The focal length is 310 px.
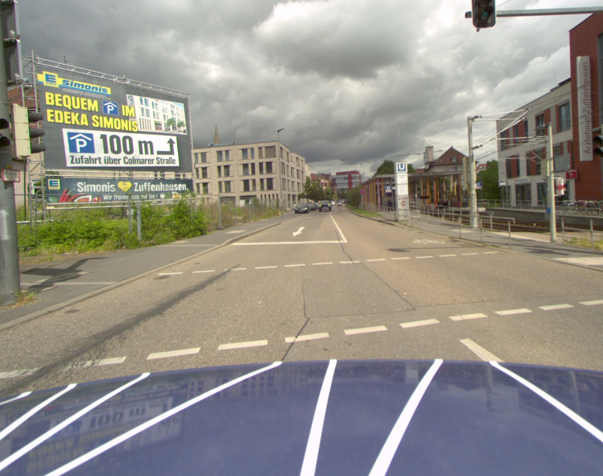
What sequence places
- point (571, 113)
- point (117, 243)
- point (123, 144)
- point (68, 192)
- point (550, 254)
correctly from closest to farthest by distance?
point (550, 254) → point (117, 243) → point (68, 192) → point (123, 144) → point (571, 113)

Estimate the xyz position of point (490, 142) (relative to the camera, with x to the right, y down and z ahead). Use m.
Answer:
(9.78, -4.92, 14.79)

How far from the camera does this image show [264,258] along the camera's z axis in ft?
32.8

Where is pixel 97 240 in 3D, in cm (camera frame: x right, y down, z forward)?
(-719, 0, 1205)

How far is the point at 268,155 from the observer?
6491cm

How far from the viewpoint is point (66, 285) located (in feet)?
24.3

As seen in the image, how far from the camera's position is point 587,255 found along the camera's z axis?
7.98 metres

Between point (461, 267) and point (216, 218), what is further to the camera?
point (216, 218)

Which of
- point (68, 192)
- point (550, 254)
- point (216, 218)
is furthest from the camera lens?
point (216, 218)

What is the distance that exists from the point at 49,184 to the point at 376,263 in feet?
103

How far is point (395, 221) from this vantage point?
2153cm

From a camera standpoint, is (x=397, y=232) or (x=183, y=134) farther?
(x=183, y=134)

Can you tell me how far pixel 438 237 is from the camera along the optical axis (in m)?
13.1

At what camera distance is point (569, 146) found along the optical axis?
27.2m

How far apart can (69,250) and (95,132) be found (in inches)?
216

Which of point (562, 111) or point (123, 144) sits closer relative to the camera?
point (123, 144)

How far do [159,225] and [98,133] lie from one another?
5.12 meters

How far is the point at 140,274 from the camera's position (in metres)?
8.27

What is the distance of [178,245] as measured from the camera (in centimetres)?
1314

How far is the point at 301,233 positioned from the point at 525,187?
3417 centimetres

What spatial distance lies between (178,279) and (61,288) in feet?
7.23

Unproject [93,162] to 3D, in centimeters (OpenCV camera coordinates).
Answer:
(-886, -332, 1421)

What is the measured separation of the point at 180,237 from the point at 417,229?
11869 millimetres
